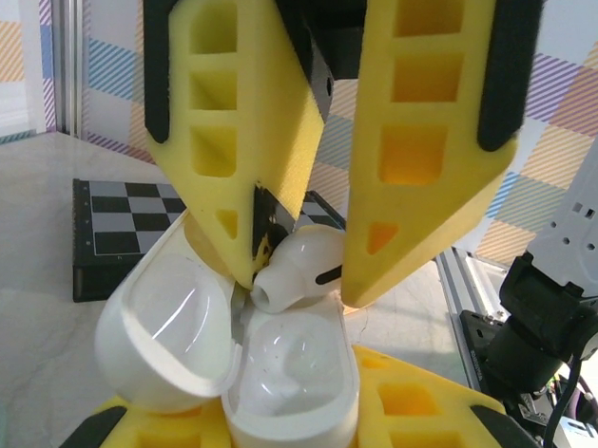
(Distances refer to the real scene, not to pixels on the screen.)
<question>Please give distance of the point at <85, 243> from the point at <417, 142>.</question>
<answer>0.370 metres</answer>
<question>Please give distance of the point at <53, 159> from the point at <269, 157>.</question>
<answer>0.623 metres</answer>
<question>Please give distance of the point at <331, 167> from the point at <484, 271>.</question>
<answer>0.320 metres</answer>
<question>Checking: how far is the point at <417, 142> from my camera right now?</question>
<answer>0.062 metres</answer>
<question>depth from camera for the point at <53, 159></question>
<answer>0.568 metres</answer>
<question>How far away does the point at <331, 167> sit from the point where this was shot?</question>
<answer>0.680 metres</answer>
